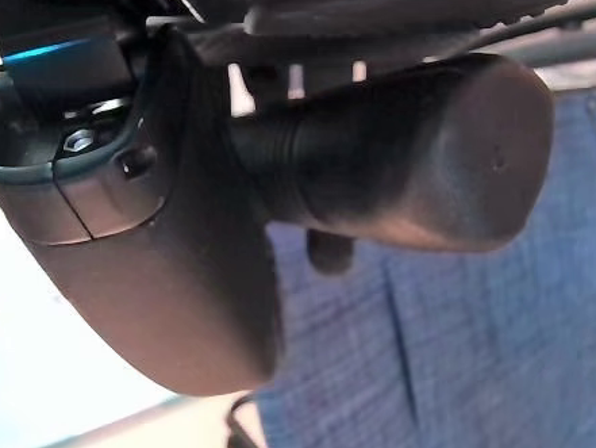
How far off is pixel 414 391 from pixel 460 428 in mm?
63

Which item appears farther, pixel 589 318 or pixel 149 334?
pixel 589 318

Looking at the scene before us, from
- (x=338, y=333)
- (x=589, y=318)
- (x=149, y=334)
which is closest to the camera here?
(x=149, y=334)

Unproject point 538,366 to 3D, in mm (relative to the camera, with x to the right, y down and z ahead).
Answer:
(221, 130, 403)

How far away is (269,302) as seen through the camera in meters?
0.09

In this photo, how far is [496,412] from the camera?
36.5 cm

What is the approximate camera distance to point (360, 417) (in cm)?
27.9

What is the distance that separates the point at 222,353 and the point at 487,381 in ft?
1.12

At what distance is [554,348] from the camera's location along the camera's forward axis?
419 mm

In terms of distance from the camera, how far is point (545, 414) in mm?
409

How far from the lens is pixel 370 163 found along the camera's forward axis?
61mm

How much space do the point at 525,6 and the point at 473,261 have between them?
0.32 m

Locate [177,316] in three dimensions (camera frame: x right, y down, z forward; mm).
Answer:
(-21, 16, 73)

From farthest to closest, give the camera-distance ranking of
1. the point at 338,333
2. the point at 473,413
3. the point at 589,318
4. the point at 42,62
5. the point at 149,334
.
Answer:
the point at 589,318 → the point at 473,413 → the point at 338,333 → the point at 149,334 → the point at 42,62

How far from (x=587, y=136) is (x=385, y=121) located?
1.648 feet

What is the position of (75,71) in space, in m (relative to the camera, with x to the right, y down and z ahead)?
(-0.030, -0.020, 0.052)

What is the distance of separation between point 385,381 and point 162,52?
0.925ft

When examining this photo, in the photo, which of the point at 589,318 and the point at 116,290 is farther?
the point at 589,318

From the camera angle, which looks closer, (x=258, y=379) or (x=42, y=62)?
(x=42, y=62)

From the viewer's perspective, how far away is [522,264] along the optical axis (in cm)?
39.0

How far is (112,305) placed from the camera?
0.225ft

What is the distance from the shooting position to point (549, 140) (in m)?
0.06
